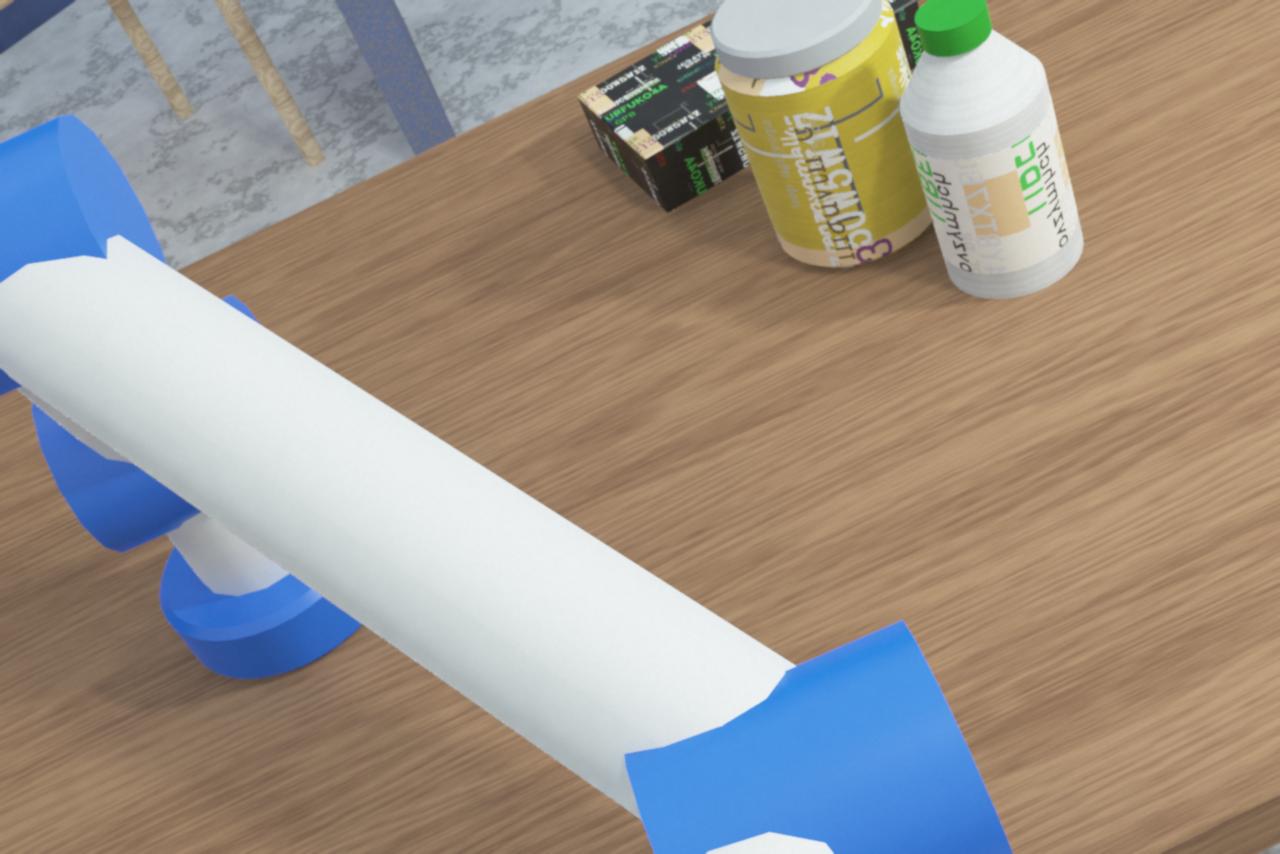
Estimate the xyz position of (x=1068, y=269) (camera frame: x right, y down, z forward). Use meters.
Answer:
(0.194, -0.071, 0.802)

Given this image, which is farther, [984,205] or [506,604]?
[984,205]

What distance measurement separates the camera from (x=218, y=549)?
2.508ft

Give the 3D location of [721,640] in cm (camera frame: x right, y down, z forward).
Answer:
(2.4, 6.2, 51.4)

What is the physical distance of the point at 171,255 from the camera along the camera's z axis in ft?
8.076

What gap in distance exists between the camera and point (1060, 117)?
2.917ft

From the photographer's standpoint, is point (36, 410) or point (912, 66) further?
point (912, 66)

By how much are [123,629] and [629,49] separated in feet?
5.628

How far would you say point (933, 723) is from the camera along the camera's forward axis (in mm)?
473

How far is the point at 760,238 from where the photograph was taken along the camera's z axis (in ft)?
2.961

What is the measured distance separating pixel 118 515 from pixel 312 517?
21.6 centimetres

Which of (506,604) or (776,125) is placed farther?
(776,125)

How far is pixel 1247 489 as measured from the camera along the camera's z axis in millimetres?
678

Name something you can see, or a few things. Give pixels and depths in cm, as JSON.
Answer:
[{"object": "jar", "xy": [823, 124], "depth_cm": 79.8}]

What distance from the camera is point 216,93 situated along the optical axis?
9.154 feet

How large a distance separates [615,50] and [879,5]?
1690 millimetres

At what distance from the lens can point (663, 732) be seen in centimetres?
49.7

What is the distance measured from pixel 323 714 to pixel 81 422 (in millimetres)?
214
